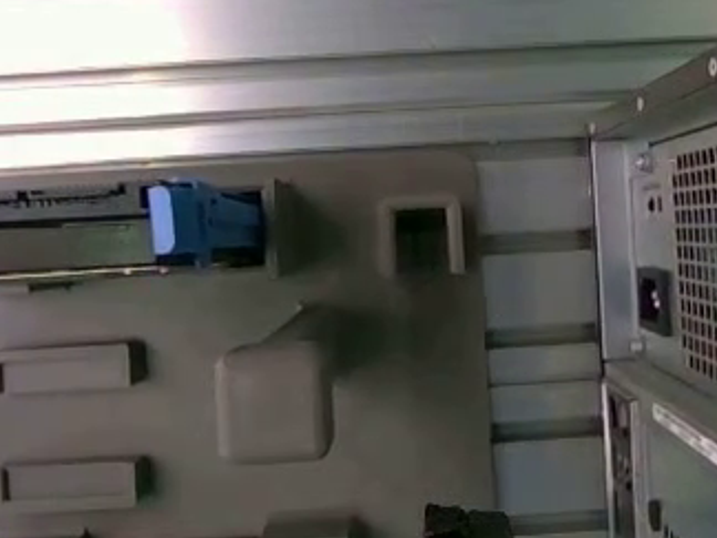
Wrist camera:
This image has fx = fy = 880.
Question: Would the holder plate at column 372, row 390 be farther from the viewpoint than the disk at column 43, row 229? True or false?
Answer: true

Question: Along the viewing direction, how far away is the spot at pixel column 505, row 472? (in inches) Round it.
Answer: 15 inches

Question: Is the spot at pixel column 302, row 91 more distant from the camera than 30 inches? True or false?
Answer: false

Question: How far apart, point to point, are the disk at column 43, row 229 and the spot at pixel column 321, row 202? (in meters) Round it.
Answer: 0.16 meters

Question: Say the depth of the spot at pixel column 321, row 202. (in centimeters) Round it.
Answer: 37 centimeters

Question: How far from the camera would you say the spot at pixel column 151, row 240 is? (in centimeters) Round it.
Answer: 22 centimeters

